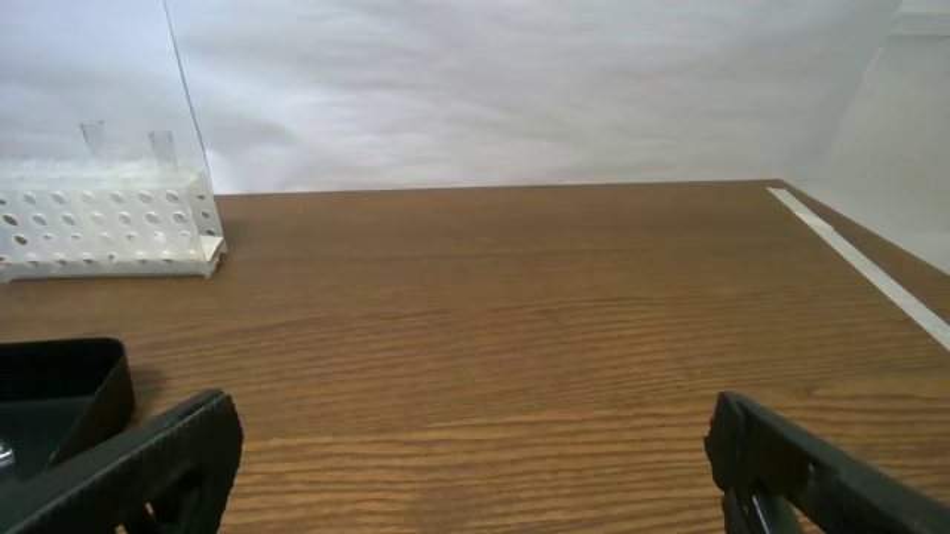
fingertips—the black tray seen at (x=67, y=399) distance? Answer in a sentence. The fingertips are 34.6 centimeters from the black tray.
